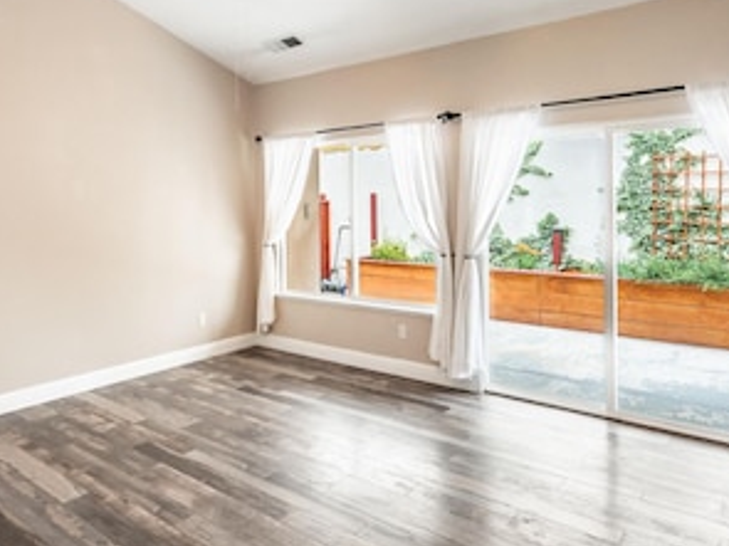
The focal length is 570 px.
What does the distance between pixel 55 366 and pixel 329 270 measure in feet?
8.88

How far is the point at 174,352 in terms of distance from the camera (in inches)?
206

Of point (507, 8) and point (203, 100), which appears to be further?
point (203, 100)

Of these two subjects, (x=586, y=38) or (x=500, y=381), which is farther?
(x=500, y=381)

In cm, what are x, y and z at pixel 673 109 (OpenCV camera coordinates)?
(196, -110, 391)

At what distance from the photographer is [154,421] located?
12.9 feet

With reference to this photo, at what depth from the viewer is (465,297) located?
184 inches

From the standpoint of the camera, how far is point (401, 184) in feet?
16.2

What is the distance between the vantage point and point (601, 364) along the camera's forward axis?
15.3ft

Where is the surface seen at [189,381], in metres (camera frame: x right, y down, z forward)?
(-1.55, 0.90, 4.83)

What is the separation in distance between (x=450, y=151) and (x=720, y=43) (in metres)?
1.87

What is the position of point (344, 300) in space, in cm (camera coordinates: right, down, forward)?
(-25, 22, 558)

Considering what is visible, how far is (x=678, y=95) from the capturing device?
3.86 meters

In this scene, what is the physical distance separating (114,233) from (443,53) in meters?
3.16

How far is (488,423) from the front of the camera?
4186 millimetres

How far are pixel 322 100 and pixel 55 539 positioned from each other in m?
4.16

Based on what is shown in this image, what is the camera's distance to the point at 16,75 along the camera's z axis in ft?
12.3

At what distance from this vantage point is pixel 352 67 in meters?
5.16

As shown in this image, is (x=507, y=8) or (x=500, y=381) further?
(x=500, y=381)

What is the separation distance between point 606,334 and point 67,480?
11.9 feet

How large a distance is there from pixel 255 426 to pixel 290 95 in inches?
130
